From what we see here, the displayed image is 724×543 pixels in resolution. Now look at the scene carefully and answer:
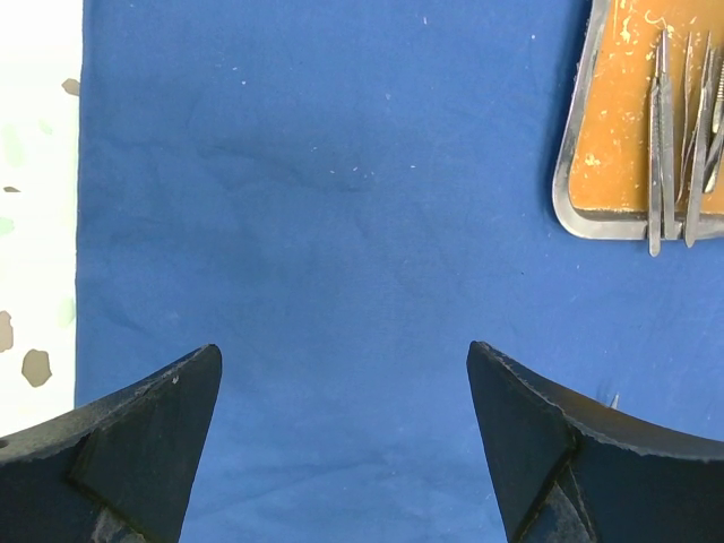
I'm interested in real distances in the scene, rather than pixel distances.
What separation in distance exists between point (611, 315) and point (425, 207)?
17.1cm

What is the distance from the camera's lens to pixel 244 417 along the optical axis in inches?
9.72

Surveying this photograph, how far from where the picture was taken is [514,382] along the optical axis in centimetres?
10.4

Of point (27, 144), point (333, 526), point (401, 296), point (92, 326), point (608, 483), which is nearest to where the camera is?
point (608, 483)

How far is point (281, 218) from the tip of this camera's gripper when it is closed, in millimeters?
95

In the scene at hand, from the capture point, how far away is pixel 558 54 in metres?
0.237

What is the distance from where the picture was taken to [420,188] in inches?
9.32

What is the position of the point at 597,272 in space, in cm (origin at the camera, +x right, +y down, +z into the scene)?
(15.4, -0.2, 29.5)

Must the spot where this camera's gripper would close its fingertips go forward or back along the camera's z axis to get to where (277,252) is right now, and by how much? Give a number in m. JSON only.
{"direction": "forward", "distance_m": 0.076}

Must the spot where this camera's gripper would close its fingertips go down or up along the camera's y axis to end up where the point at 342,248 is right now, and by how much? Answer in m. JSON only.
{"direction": "up", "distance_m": 0.039}

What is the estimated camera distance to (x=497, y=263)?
10.50 inches

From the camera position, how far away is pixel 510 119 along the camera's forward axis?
24.0cm

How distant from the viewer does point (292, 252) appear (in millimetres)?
226

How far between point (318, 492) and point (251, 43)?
257 millimetres

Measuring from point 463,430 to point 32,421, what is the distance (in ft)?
0.818

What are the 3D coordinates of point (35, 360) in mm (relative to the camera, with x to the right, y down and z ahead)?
(-161, 41, 210)

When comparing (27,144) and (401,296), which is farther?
(401,296)

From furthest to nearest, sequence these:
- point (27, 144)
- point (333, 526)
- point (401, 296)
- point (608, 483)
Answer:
point (333, 526) > point (401, 296) > point (27, 144) > point (608, 483)

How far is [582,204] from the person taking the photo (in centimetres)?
27.0

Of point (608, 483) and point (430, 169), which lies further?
point (430, 169)

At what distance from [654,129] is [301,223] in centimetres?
22.0

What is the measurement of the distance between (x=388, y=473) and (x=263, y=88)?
0.800 feet

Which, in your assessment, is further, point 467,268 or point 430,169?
point 467,268

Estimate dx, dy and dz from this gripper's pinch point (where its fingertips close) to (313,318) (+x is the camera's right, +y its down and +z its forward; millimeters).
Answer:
(-22, -1, 93)

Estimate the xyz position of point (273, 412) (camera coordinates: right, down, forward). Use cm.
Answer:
(-5.5, 7.8, 25.1)

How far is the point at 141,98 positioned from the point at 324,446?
210 millimetres

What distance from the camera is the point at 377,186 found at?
0.229 m
